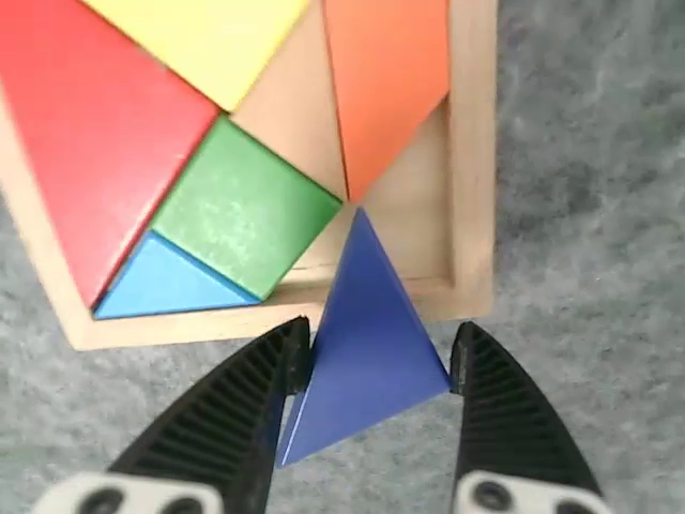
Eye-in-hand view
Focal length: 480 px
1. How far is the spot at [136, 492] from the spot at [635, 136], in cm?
Approx. 13.4 cm.
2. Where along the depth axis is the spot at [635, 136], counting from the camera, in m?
Approx. 0.124 m.
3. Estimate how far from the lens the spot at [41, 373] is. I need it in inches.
Approx. 6.6 in.
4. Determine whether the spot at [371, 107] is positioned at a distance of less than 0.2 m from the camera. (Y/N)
Y.
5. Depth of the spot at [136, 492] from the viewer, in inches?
Approx. 2.8 in.
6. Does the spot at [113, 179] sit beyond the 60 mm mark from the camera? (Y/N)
Y.
